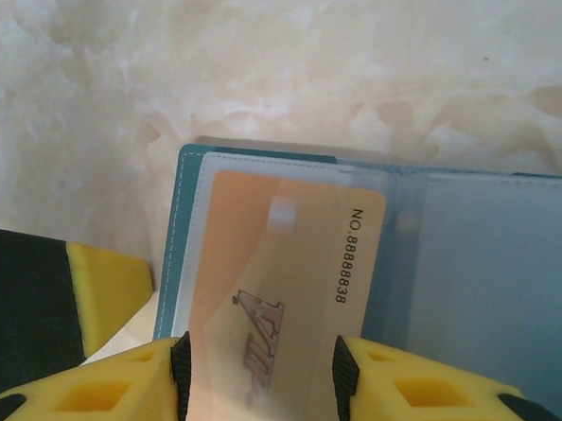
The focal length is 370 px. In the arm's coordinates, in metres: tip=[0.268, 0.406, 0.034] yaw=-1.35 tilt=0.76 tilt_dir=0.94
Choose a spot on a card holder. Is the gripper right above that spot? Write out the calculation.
Card holder: at (486, 268)
Where the gripper would land: (284, 345)
Error right in the image ≈ 0.050 m
Error up in the image ≈ 0.022 m
Image right, in the arm's axes = (cos(yaw), sin(yaw)) = (cos(-1.35), sin(-1.35)) = (0.219, -0.976)
Image up, in the arm's axes = (-sin(yaw), cos(yaw)) = (0.976, 0.219)
Move = error right × image right + error up × image up = 0.050 × (0.219, -0.976) + 0.022 × (0.976, 0.219) = (0.032, -0.044) m
New position = tip + move = (0.268, 0.406) + (0.032, -0.044) = (0.300, 0.362) m
Length of the move = √(0.032² + (-0.044)²) = 0.054 m
Lined up (within 0.02 m)? 0.054 ≥ 0.02, so no
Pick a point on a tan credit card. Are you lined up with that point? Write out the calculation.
Tan credit card: at (278, 287)
Where the gripper would land: (284, 345)
Error right in the image ≈ -0.002 m
Error up in the image ≈ 0.016 m
Image right, in the arm's axes = (cos(yaw), sin(yaw)) = (cos(-1.35), sin(-1.35)) = (0.219, -0.976)
Image up, in the arm's axes = (-sin(yaw), cos(yaw)) = (0.976, 0.219)
Move = error right × image right + error up × image up = -0.002 × (0.219, -0.976) + 0.016 × (0.976, 0.219) = (0.015, 0.005) m
New position = tip + move = (0.268, 0.406) + (0.015, 0.005) = (0.283, 0.411) m
Length of the move = √(0.015² + 0.005²) = 0.016 m
Lined up (within 0.02 m)? 0.016 < 0.02, so yes
